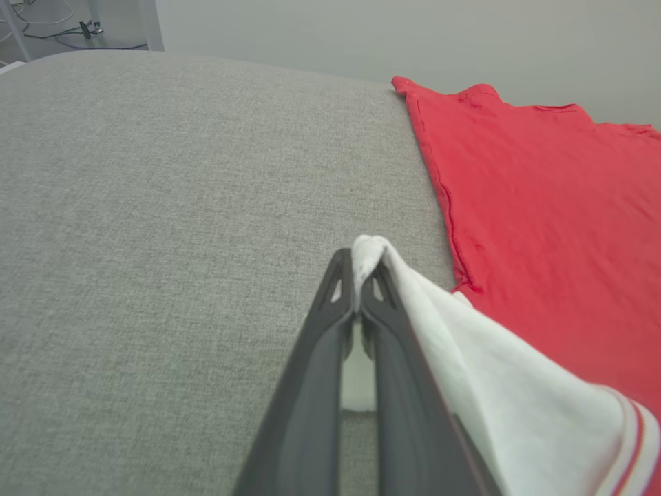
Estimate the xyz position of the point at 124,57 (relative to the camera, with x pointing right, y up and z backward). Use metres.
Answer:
(-0.211, 0.195, -0.337)

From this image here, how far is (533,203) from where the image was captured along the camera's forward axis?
232 mm

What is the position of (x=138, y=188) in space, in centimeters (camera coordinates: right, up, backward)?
(-11.4, 3.6, -20.1)

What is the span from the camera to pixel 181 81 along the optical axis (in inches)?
11.79

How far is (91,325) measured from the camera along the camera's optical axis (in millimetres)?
149

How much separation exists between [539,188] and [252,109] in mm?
235

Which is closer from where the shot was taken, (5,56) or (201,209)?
(201,209)

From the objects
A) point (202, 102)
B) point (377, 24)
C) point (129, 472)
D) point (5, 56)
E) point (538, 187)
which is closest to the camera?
point (129, 472)

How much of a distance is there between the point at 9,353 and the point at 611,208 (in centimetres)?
36.6

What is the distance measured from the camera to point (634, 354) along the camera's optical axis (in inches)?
6.50

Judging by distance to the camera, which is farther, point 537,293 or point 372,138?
point 372,138

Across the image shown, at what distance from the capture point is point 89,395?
134 mm

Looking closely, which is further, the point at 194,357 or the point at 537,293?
the point at 537,293

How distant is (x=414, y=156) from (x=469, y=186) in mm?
48

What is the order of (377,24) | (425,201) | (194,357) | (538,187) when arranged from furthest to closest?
(377,24) → (538,187) → (425,201) → (194,357)

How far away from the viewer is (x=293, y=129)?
259 mm

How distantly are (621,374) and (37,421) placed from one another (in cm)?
25.7

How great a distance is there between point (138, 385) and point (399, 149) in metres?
0.222

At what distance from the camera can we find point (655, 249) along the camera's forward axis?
8.41 inches

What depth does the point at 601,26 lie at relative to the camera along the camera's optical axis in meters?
0.482

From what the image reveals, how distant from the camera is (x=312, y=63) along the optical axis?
57.6 centimetres

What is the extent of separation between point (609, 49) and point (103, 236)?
73.6 cm

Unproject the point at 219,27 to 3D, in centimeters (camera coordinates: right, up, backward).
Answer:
(-18.6, 37.2, -55.2)
